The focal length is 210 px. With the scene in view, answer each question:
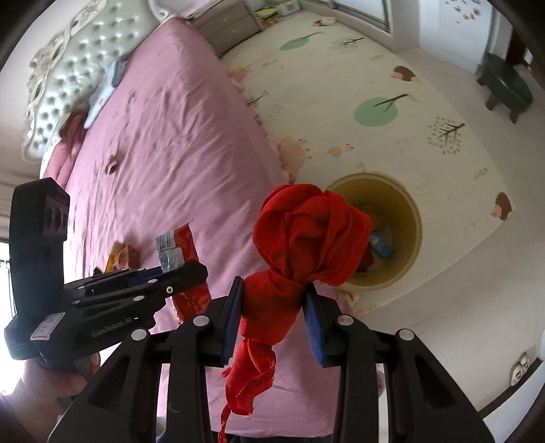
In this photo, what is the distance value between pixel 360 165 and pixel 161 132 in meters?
0.683

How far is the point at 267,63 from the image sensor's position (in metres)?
0.983

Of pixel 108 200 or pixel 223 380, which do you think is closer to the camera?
pixel 223 380

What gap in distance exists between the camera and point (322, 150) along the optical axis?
31.21 inches

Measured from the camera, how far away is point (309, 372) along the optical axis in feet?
0.723

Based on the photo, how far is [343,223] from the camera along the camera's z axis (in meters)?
0.098

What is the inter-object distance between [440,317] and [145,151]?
109.8 centimetres

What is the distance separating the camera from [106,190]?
0.526 m

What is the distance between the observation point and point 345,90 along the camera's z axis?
2.548ft

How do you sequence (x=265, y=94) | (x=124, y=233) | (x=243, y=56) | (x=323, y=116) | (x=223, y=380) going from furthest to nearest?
(x=243, y=56) → (x=265, y=94) → (x=323, y=116) → (x=124, y=233) → (x=223, y=380)

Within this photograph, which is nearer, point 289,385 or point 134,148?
point 289,385

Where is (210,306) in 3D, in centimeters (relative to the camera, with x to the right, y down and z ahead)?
(-2.9, 3.6, 9.0)

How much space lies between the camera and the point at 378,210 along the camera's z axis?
620mm

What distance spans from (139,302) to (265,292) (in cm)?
7.2

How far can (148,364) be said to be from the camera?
54 millimetres

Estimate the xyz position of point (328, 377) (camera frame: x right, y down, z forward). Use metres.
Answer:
(0.077, 0.200, 0.224)

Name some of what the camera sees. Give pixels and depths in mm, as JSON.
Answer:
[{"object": "bin", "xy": [414, 222], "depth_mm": 416}, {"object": "bunched red cloth", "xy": [303, 245], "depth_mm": 98}]

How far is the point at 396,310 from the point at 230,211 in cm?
68.8
